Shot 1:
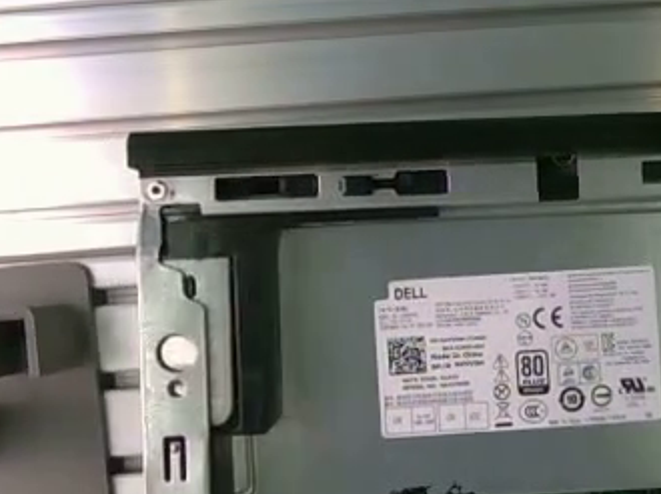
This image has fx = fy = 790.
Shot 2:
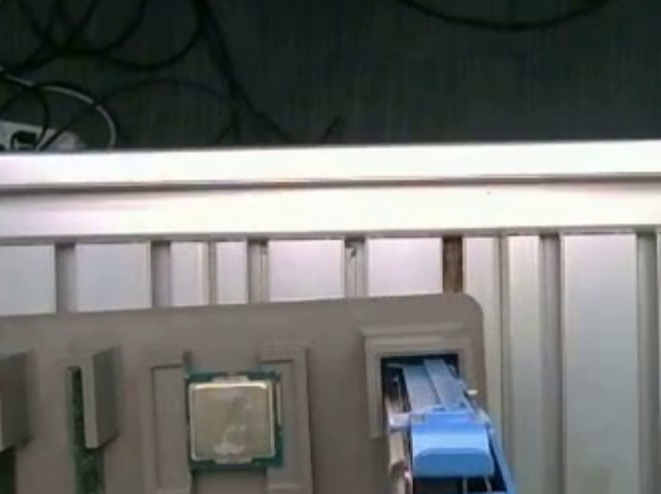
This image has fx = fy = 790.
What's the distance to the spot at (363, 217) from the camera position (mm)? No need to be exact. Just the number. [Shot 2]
325
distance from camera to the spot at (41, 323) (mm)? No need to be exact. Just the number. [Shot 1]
339
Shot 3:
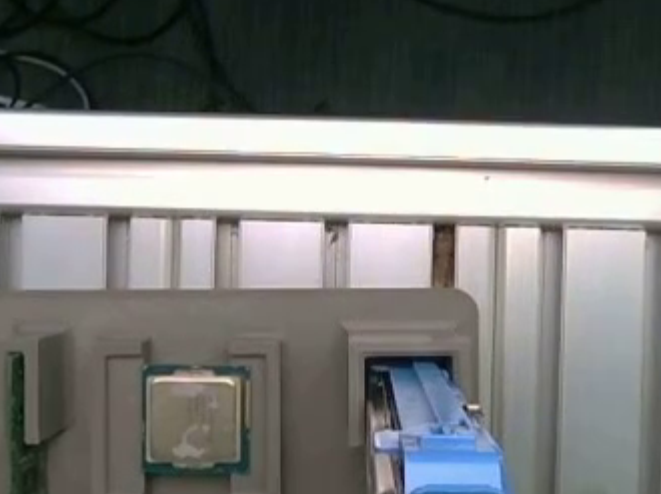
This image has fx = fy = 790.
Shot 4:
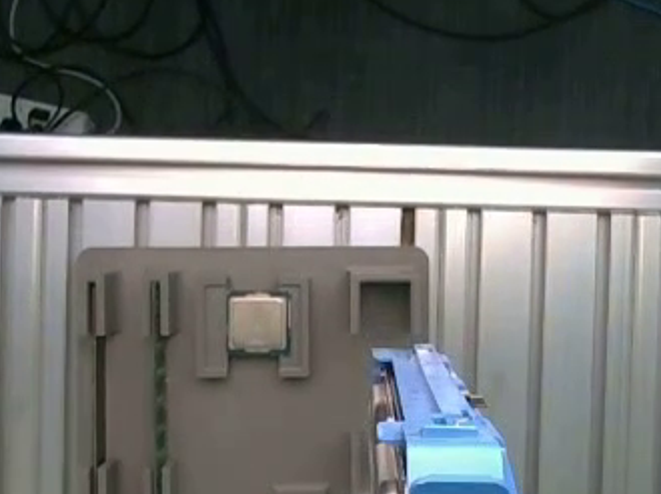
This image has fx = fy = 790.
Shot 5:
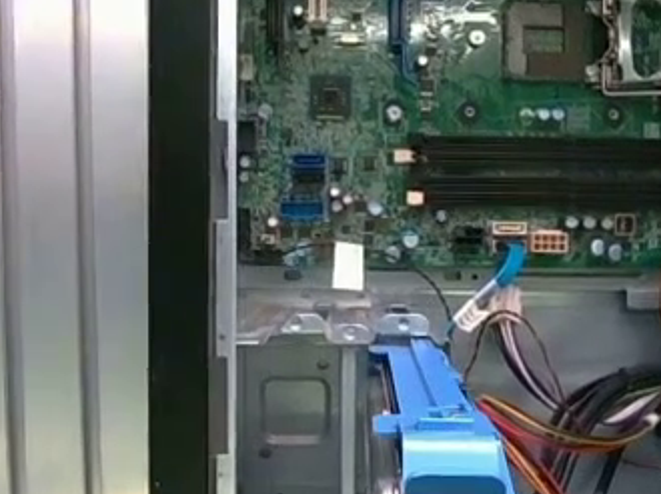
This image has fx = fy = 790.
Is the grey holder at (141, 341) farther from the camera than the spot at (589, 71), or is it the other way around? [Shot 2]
spot at (589, 71)
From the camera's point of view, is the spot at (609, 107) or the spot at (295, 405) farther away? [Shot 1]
spot at (609, 107)
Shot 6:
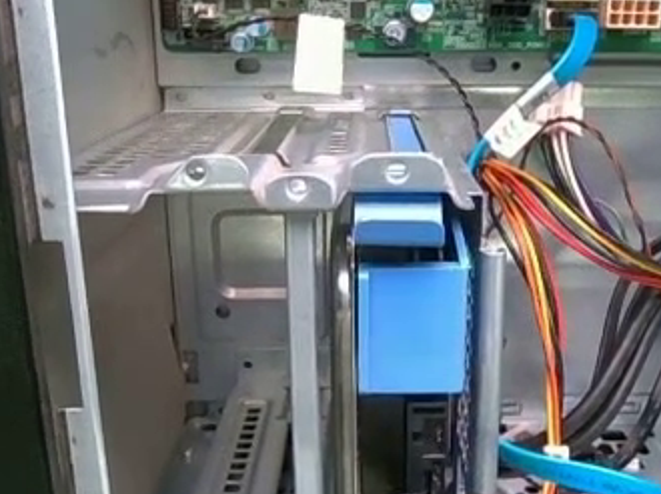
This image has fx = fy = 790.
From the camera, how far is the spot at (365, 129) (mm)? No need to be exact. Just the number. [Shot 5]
406
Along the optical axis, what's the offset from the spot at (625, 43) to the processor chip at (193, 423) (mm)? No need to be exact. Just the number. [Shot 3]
-828
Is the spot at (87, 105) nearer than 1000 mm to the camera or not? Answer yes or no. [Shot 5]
yes
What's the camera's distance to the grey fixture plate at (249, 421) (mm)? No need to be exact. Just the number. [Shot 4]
471
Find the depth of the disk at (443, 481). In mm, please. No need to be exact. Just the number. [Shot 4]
133
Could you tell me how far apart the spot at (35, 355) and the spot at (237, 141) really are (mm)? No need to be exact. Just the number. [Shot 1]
176
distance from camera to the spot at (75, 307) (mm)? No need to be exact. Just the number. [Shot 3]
287
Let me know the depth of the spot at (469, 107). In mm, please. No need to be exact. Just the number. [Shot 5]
404
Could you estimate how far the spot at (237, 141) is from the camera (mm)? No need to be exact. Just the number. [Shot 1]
205
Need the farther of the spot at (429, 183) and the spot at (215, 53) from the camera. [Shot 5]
spot at (429, 183)
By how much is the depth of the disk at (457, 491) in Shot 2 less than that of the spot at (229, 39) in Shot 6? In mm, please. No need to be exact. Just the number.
110
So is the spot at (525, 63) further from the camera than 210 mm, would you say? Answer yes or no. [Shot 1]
yes
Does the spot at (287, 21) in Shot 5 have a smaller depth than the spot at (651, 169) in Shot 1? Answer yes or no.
no
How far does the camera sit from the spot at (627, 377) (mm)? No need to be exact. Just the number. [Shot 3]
288
